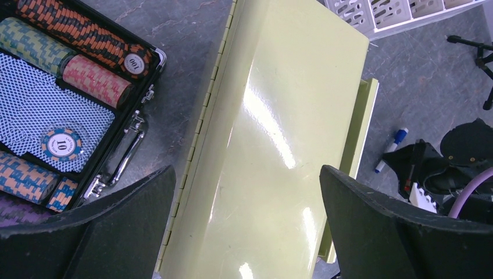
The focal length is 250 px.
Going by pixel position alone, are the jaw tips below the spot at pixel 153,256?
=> no
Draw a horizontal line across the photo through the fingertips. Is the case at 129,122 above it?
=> yes
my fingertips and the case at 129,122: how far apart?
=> 23.9 cm
